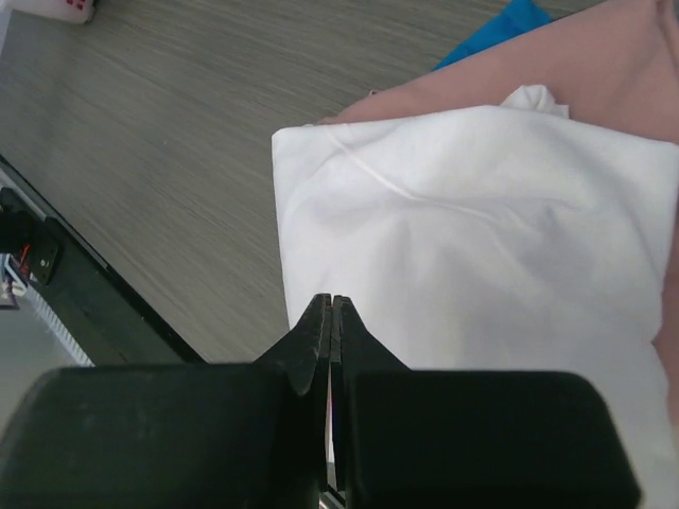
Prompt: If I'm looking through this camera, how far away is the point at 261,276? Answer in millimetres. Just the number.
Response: 402

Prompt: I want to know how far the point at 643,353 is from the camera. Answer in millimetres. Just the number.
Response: 174

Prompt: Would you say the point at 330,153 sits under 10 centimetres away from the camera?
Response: No.

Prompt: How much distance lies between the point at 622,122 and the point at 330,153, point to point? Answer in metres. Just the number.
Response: 0.161

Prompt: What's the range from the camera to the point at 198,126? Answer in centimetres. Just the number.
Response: 45.0

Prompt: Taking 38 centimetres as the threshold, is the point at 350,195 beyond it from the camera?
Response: No.

